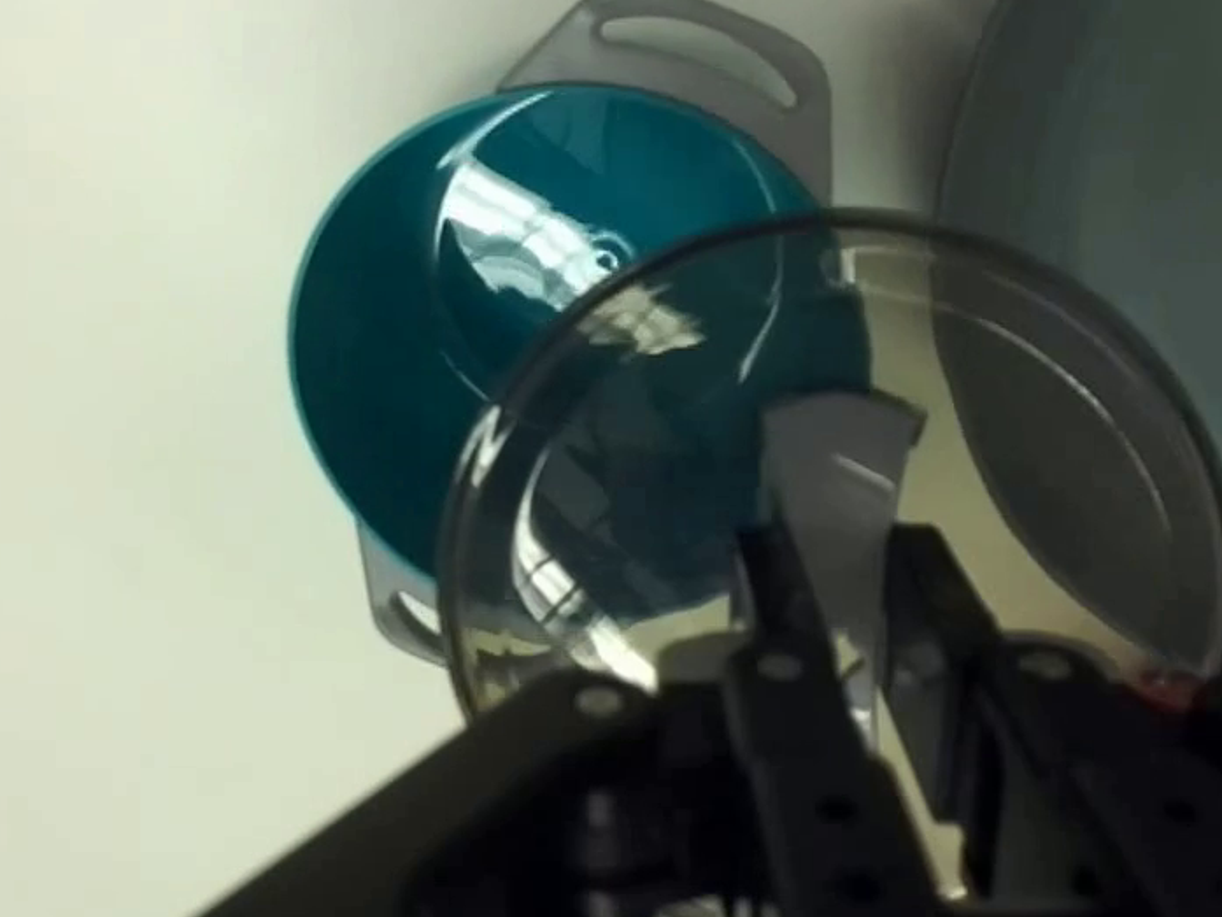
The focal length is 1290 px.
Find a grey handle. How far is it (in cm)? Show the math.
Position in the image: (577, 56)
Edge pixels: (555, 24), (830, 125)
Size in the image = sqrt((830 - 555)^2 + (125 - 24)^2) = 293 px
Actual size: about 5.1 cm
Depth = focal length * actual size / size in the image = 1290 * 5.1 / 293 = 22.5 cm
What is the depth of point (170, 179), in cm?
32.8
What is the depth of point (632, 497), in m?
0.183
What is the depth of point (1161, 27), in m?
0.280
